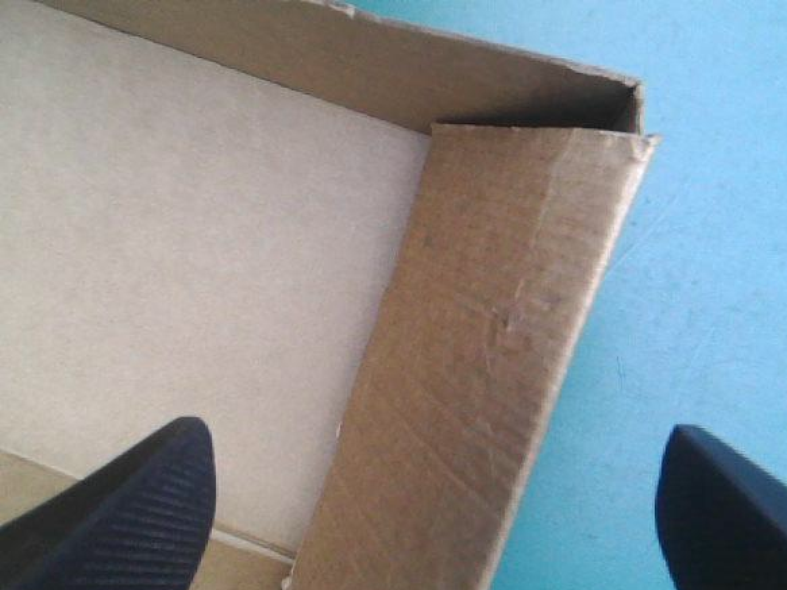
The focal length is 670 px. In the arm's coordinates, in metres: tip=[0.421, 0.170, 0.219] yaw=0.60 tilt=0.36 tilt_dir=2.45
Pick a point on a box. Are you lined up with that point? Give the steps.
Box: at (321, 230)
Spot straight below the gripper: (455, 412)
Gap right in the picture ≈ -0.058 m
Gap up in the picture ≈ 0.053 m
Picture right, in the arm's axes = (cos(yaw), sin(yaw)) = (cos(0.60), sin(0.60)) = (0.825, 0.565)
Picture up, in the arm's axes = (-sin(yaw), cos(yaw)) = (-0.565, 0.825)
Move = gap right × picture right + gap up × picture up = -0.058 × (0.825, 0.565) + 0.053 × (-0.565, 0.825) = (-0.078, 0.011) m
New position = tip + move = (0.421, 0.170) + (-0.078, 0.011) = (0.343, 0.181) m
Length of the move = √((-0.078)² + 0.011²) = 0.079 m
Lined up (within 0.02 m)? 0.079 ≥ 0.02, so no
